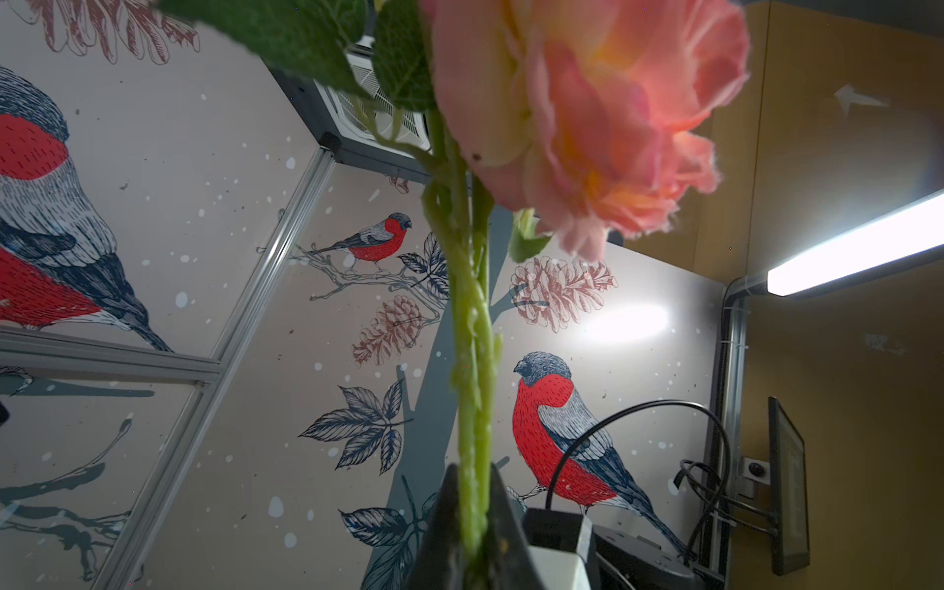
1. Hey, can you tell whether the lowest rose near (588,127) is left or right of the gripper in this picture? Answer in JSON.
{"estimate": "right"}
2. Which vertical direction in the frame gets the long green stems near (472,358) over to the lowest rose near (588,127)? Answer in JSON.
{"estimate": "up"}
